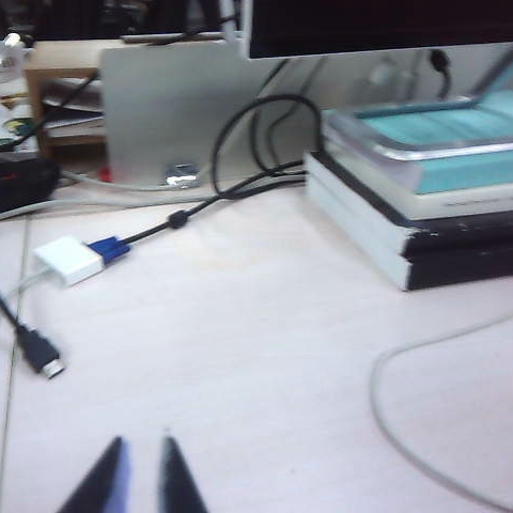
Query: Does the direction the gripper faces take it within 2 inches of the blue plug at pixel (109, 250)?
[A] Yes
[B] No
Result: B
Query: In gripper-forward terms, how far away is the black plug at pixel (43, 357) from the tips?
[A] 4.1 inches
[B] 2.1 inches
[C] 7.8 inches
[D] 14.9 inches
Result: C
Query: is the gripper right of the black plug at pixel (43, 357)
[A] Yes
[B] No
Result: A
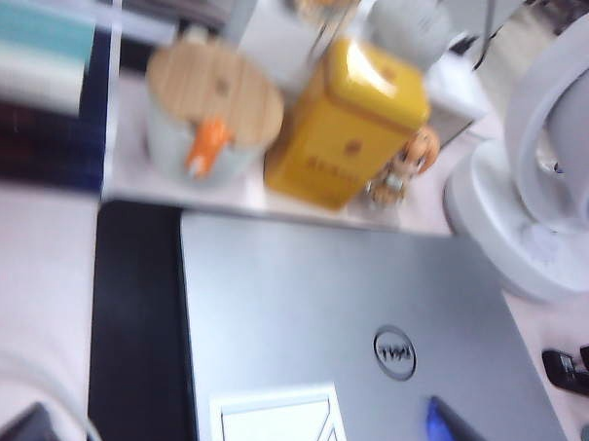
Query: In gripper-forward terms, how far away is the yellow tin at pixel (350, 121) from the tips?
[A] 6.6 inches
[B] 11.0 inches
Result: B
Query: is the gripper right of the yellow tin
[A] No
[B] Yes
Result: A
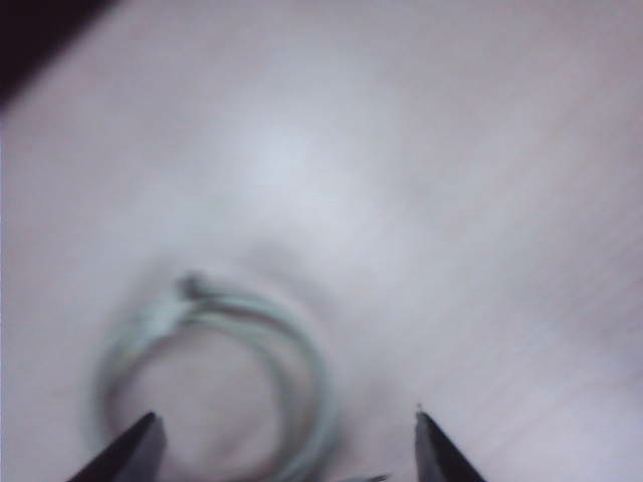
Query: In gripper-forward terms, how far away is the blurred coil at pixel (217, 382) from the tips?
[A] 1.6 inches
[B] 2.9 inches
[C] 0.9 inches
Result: A
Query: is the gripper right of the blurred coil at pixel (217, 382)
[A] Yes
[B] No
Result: A
